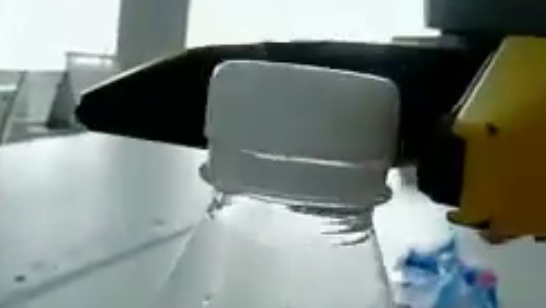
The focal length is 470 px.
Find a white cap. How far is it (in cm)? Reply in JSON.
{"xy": [299, 132], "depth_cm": 6.9}
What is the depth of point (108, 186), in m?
0.675
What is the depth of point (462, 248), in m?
0.543
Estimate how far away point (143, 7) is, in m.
2.929
